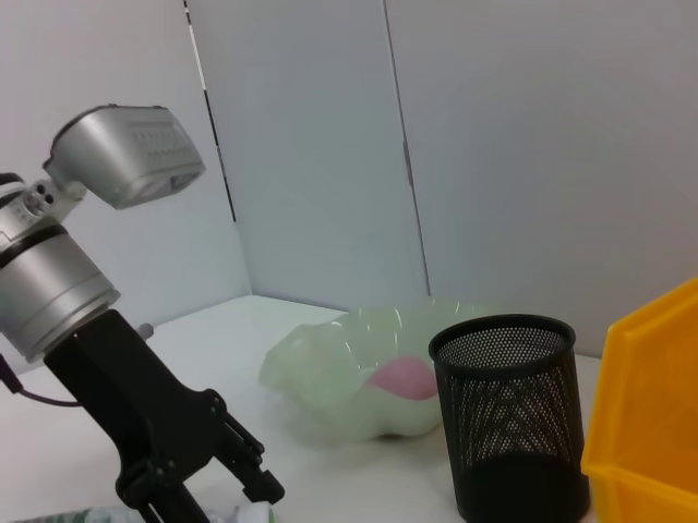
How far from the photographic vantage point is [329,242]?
2.754ft

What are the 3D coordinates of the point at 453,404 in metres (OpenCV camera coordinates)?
(0.054, 0.080, 0.371)

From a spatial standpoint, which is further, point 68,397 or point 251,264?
point 251,264

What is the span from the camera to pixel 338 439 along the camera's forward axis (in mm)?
516

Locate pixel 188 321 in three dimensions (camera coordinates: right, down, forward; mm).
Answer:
(-240, 84, 944)

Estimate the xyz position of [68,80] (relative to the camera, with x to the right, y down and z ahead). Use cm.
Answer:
(-37.6, -23.9, 87.0)

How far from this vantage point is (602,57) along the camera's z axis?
504 mm

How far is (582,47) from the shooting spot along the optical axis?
0.512m

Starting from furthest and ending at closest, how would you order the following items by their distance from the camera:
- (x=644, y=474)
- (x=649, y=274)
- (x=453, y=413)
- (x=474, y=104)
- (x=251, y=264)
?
(x=251, y=264) > (x=474, y=104) > (x=649, y=274) > (x=453, y=413) > (x=644, y=474)

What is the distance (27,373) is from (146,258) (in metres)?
0.213

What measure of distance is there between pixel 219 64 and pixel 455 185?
0.432m

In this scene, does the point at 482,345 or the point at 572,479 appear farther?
the point at 482,345

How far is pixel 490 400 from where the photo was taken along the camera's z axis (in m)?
0.352

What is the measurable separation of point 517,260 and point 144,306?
22.41 inches

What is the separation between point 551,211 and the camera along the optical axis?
577mm

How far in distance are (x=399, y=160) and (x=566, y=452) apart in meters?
0.404

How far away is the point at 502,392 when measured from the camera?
0.348 m

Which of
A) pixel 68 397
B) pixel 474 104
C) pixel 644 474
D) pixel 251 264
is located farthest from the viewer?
pixel 251 264

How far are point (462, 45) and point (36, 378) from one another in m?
0.627

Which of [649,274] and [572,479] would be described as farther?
[649,274]

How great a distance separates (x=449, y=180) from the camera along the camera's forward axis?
2.146ft

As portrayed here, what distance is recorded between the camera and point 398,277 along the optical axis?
2.487ft

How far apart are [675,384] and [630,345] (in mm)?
46
